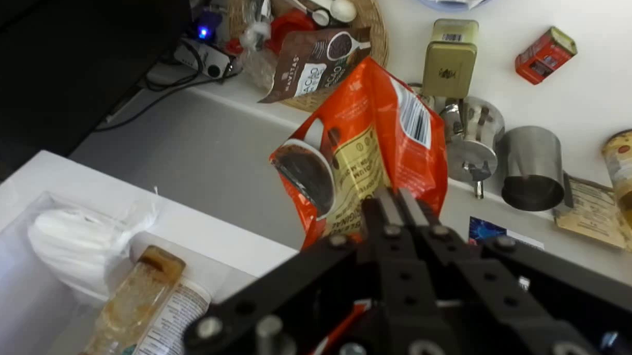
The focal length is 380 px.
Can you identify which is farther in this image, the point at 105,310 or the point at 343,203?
the point at 105,310

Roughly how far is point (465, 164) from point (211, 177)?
430 mm

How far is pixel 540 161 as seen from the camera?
61.9 cm

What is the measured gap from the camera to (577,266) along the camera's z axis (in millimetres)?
111

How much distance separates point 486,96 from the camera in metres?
0.667

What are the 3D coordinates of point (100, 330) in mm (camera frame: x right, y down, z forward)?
(-178, 127, 317)

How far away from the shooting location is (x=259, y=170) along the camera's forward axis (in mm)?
679

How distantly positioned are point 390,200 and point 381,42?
52.4 centimetres

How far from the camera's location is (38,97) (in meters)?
0.387

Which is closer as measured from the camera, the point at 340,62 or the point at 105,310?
the point at 105,310

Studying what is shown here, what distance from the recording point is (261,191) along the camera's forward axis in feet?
2.148

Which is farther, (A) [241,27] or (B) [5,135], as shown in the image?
(A) [241,27]

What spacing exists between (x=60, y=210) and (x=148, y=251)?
0.086 meters

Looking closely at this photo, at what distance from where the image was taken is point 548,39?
531 mm

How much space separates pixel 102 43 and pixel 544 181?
0.659m

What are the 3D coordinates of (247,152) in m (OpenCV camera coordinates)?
(-0.125, -0.047, 0.698)

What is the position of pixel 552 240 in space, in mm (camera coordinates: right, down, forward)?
(416, 110, 664)

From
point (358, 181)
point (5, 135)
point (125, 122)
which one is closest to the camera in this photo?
point (358, 181)

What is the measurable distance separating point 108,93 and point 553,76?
66.0 cm

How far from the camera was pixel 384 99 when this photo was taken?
17.8 centimetres

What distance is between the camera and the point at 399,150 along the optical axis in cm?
16.9

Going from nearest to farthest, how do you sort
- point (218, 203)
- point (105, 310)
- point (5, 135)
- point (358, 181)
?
point (358, 181) → point (105, 310) → point (5, 135) → point (218, 203)

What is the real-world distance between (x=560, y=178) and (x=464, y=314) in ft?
2.059
